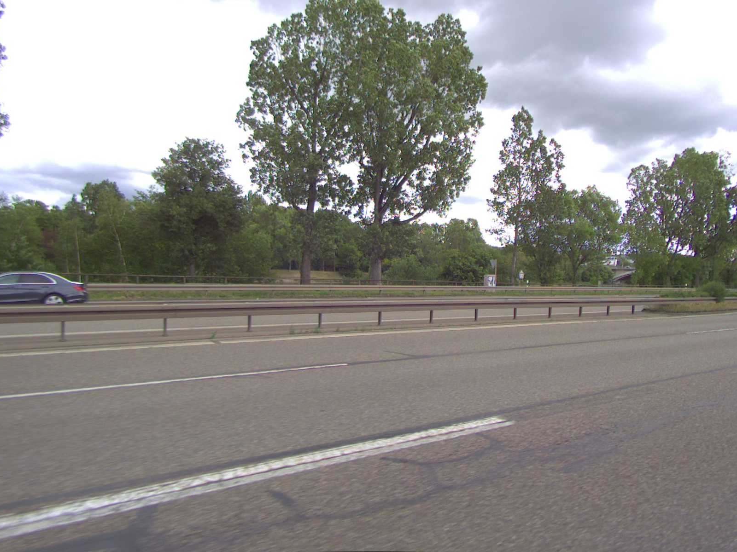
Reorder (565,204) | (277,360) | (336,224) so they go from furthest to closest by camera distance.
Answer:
1. (565,204)
2. (336,224)
3. (277,360)

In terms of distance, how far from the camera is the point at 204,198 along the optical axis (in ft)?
100

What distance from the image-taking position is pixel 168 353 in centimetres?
802

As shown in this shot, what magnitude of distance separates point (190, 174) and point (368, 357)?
2841 cm

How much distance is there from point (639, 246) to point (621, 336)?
6295 centimetres

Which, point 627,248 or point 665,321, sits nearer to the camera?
point 665,321

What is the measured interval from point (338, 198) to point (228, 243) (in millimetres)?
11163

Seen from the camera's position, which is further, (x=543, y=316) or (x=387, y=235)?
(x=387, y=235)

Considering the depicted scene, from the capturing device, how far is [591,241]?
5871cm

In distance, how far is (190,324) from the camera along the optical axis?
39.4 ft

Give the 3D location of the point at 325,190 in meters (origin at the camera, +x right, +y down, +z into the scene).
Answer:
(-3.61, -6.96, 38.40)

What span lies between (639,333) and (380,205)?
29.1 m

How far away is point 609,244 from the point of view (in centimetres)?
6271

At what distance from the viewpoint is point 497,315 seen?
16.8 metres

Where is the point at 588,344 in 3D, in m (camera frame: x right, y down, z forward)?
(4.96, 1.49, 10.14)

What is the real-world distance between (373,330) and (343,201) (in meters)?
31.7

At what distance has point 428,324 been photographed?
1363cm

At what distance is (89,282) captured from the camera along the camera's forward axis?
679 inches

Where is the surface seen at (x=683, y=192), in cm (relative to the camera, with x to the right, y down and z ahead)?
(5009, -1283, 7153)

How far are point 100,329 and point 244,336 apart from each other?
355 centimetres

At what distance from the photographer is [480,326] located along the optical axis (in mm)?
13159

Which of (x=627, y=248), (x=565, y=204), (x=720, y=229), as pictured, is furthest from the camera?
(x=720, y=229)

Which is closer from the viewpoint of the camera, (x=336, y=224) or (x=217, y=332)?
(x=217, y=332)
